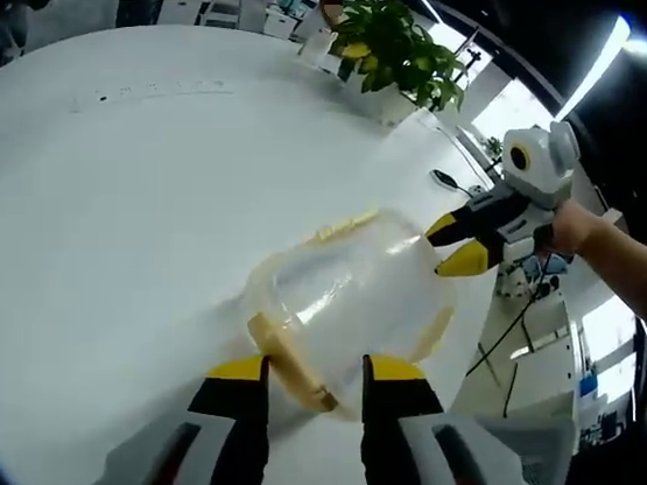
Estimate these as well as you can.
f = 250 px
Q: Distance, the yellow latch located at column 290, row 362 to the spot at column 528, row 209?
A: approx 247 mm
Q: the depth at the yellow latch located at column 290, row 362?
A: Estimated at 107 mm.
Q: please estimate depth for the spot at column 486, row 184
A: Close to 1083 mm.
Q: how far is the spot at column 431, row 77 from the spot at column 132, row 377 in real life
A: I get 691 mm.
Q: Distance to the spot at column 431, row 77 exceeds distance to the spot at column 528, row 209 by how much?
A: My estimate is 259 mm.
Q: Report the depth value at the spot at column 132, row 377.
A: About 109 mm from the camera.
